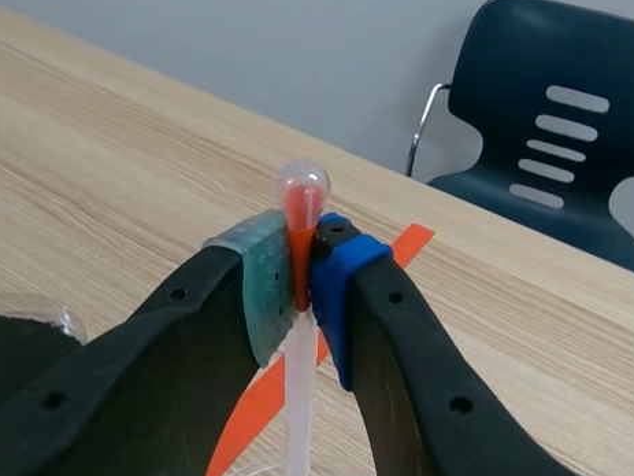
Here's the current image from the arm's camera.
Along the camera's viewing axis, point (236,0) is 93.8cm out.
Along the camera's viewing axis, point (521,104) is 93.8cm out.
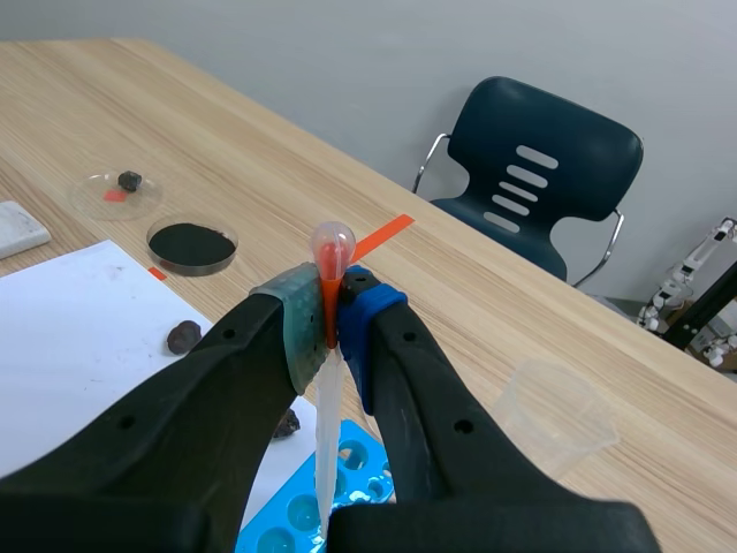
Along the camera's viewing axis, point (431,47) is 111.7cm out.
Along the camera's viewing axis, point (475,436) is 6.4cm out.
